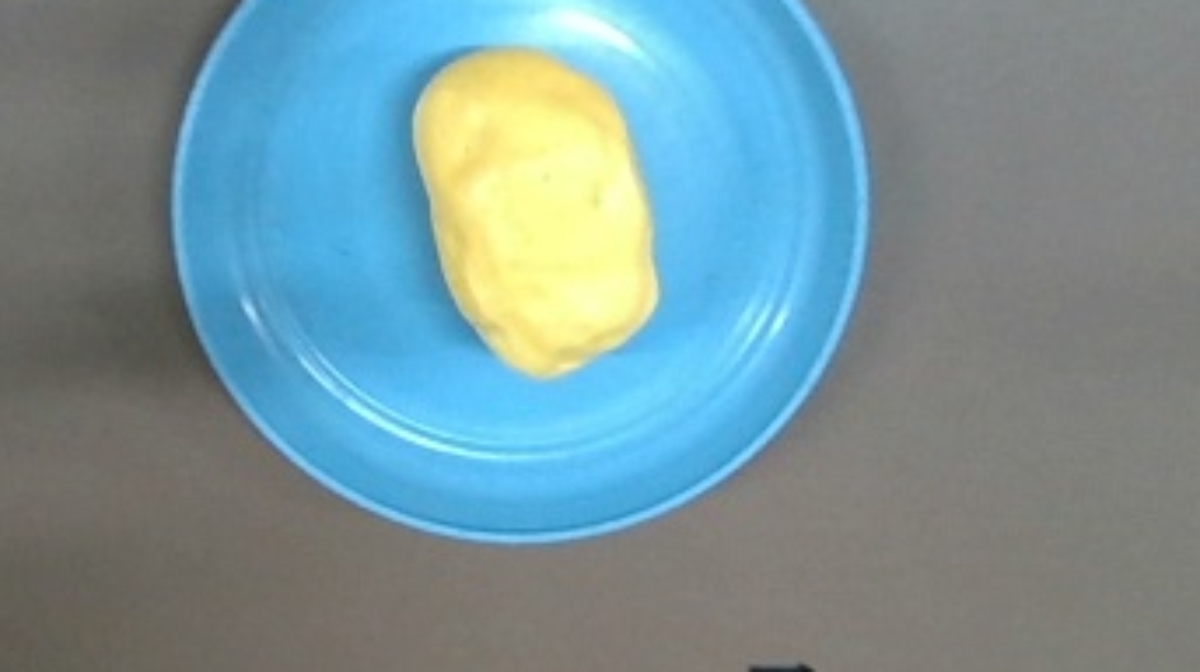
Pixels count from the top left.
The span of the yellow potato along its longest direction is 87 millimeters.
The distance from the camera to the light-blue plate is 407 millimeters.
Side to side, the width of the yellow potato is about 56 millimeters.
